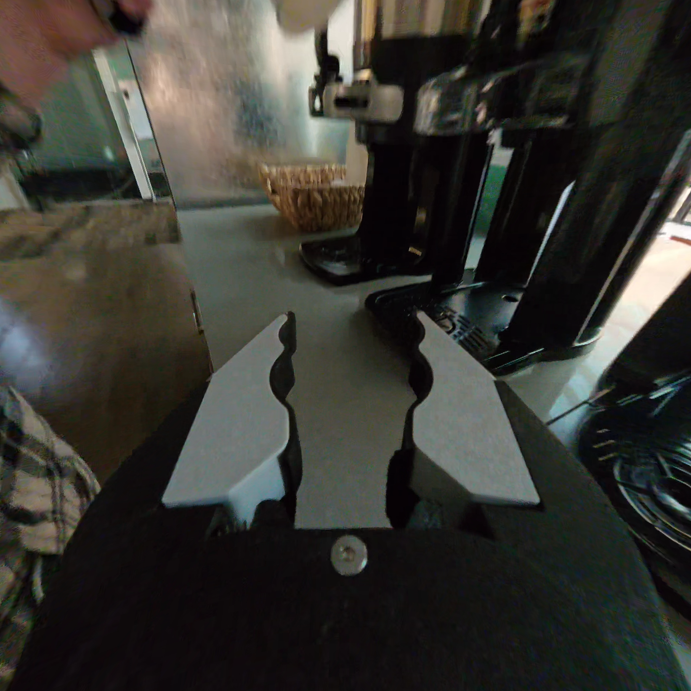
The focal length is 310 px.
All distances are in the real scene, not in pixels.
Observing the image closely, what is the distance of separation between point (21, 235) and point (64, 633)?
549.6cm

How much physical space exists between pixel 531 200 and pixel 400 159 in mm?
243

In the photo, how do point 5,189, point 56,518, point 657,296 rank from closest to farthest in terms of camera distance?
point 56,518, point 657,296, point 5,189

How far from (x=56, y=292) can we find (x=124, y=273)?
52.6 cm

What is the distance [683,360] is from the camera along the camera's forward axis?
0.29 meters

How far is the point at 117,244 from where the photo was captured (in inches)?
140.31

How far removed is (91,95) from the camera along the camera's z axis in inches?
171.48

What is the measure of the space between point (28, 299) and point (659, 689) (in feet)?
11.87

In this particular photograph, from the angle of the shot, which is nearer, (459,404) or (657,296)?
(459,404)

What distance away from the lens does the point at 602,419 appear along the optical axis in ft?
0.89

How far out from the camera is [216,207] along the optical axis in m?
0.93

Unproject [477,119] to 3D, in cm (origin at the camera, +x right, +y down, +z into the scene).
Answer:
(10.3, -17.5, 23.5)

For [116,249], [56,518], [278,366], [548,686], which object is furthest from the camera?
[116,249]

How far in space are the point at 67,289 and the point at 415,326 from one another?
354.6 cm

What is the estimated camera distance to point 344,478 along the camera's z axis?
9.46 inches

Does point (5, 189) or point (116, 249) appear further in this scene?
point (5, 189)

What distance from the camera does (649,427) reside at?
0.865 feet

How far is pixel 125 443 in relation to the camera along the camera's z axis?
4.899 feet

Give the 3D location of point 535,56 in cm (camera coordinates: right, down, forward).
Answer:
(15.0, -22.6, 23.5)

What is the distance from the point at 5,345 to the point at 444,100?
2.94 m

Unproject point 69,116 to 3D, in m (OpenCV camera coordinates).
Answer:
(-3.837, -3.193, 4.365)

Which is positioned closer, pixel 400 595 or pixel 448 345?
pixel 400 595

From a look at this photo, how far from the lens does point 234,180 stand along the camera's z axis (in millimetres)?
910
